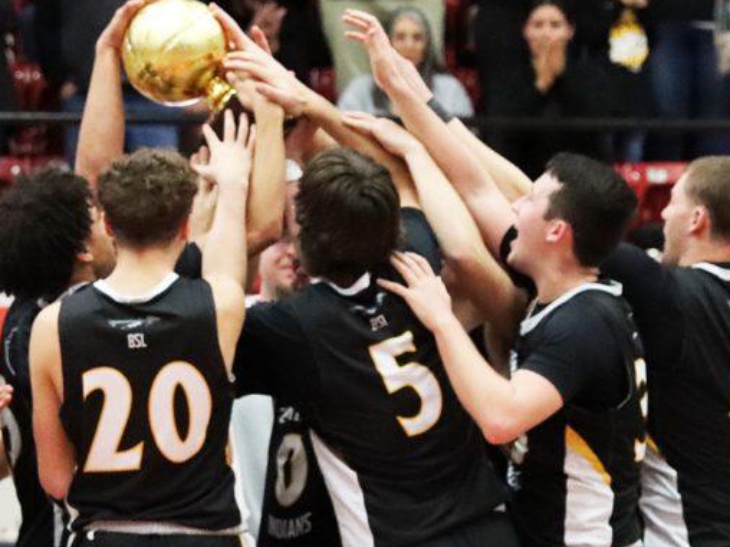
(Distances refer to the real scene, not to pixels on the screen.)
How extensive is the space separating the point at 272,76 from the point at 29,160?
7.18m

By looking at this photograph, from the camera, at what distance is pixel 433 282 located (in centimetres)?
864

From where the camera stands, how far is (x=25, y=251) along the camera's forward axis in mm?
8818

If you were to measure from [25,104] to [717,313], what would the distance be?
8834mm

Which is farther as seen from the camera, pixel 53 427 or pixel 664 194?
pixel 664 194

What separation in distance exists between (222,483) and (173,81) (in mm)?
1108

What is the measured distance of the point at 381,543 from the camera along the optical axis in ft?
27.9

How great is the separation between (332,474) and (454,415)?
362 mm

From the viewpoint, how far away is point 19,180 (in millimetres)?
9099

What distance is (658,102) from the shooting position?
16974 millimetres

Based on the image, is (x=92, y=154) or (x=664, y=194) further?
(x=664, y=194)

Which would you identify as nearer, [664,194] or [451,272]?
[451,272]

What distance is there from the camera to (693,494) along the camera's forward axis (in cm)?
965

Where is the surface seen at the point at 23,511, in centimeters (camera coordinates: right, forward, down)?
(-90, 924, 63)

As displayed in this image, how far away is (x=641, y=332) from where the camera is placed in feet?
30.6

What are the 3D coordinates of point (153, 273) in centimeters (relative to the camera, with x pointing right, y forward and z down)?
(-50, 833, 0)

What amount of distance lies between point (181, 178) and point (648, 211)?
7965 millimetres

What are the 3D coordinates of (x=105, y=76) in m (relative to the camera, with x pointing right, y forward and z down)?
(-0.70, 9.41, -0.53)

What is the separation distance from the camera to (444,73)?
16.5 metres

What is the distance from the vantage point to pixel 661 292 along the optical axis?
30.2ft

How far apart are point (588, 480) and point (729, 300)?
1017 millimetres
